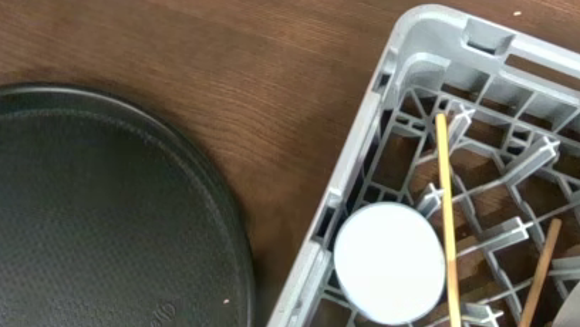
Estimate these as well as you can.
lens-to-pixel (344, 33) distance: 0.403 metres
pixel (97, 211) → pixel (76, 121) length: 0.080 metres
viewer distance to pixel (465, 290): 0.328 metres
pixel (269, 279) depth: 0.353 metres
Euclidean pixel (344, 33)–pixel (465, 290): 0.236 metres
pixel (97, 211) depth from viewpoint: 0.384 metres
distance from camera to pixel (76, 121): 0.407 metres
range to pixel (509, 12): 0.387 metres
